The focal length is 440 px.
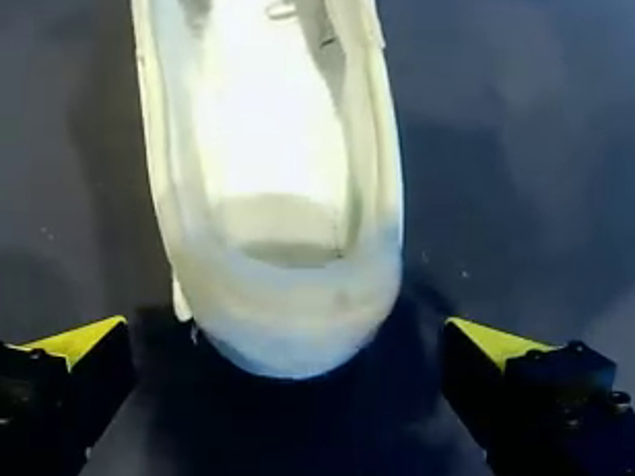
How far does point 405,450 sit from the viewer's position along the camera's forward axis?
0.188 meters

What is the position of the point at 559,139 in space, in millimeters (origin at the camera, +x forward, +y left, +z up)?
(222, -143, 52)

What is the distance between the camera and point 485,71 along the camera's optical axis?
225 mm

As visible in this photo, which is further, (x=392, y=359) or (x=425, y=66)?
(x=425, y=66)

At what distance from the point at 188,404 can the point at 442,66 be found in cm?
21.7

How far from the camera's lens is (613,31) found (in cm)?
24.5

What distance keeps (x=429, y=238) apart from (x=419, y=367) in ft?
0.203

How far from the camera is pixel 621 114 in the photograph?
0.758 ft

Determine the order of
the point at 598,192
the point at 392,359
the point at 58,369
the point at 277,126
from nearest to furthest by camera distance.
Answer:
the point at 58,369
the point at 277,126
the point at 392,359
the point at 598,192

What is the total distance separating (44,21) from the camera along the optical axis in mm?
206

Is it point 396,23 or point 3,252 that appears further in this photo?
point 396,23

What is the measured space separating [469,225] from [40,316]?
0.216m

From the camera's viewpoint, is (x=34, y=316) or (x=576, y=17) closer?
(x=34, y=316)

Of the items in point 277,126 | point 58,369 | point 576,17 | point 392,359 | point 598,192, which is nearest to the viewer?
point 58,369

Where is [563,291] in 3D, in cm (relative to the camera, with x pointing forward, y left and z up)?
(20.7, -13.1, -3.4)

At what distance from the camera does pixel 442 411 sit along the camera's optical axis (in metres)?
0.192

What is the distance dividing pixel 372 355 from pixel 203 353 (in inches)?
2.97

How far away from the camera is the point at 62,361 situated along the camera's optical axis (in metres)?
0.071

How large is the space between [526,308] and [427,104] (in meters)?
0.119

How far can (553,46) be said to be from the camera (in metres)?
0.234

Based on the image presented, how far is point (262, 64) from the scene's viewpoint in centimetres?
17.4

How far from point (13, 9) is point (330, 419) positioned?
30.8cm

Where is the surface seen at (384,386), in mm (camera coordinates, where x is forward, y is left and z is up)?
(192, -31, -69)
